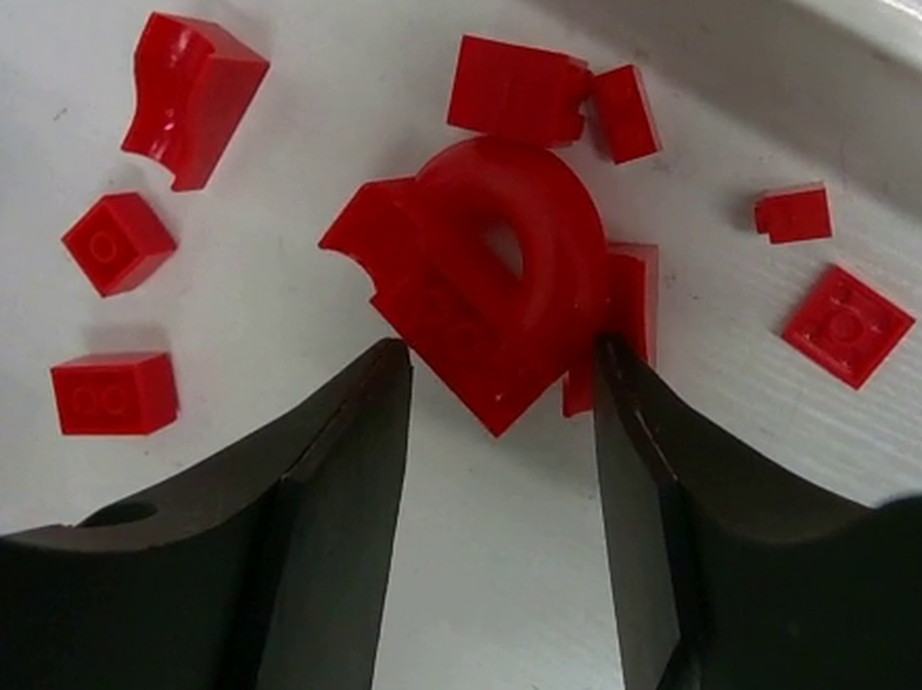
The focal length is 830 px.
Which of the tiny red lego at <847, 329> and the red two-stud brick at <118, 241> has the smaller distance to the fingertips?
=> the tiny red lego
